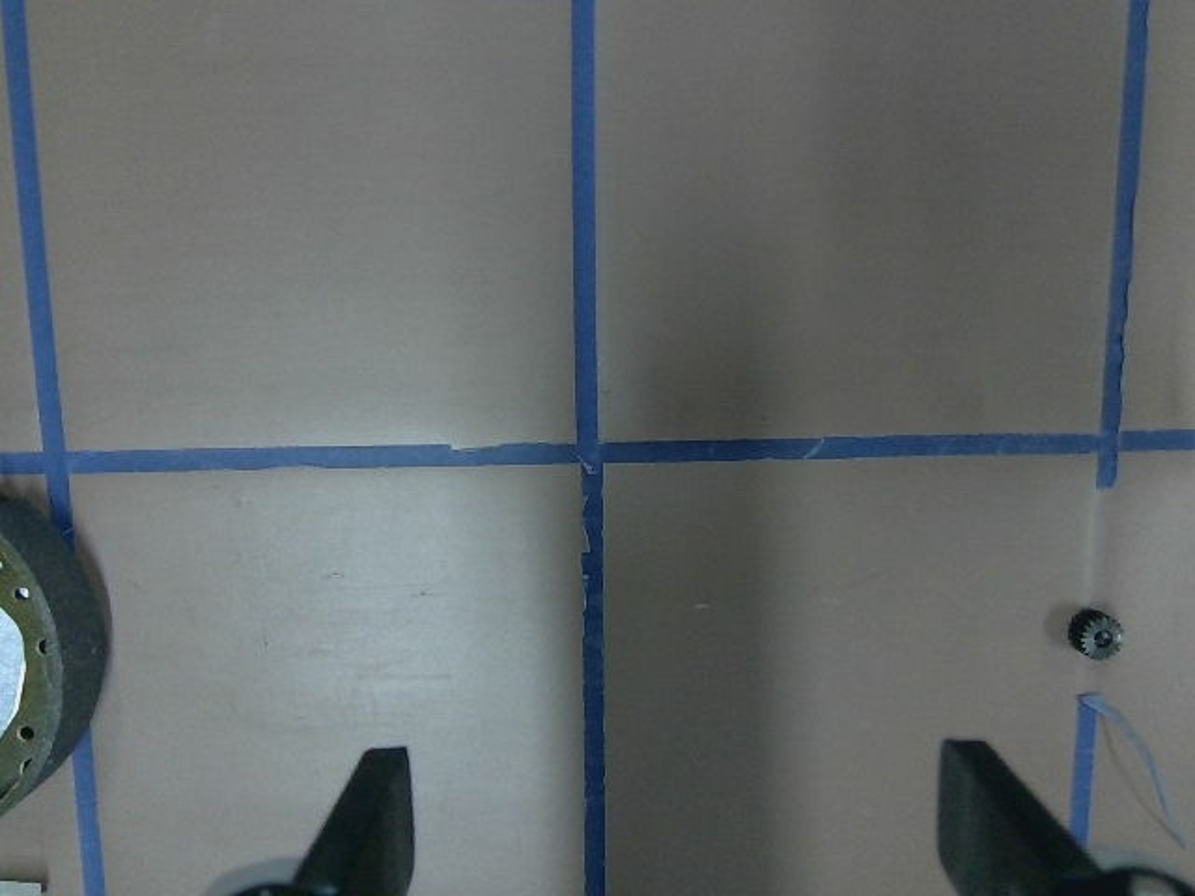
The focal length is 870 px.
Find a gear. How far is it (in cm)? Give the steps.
Location: (1096, 635)
Endpoints: (1071, 622), (1121, 647)
Size in pixels = sqrt((1121 - 1071)^2 + (647 - 622)^2) = 56 px
Real size ≈ 2.6 cm
Distance = focal length * real size / size in pixels = 870 * 2.6 / 56 = 40.4 cm
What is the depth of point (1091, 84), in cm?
38.3
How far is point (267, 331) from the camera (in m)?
0.39
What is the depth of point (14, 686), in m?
0.39
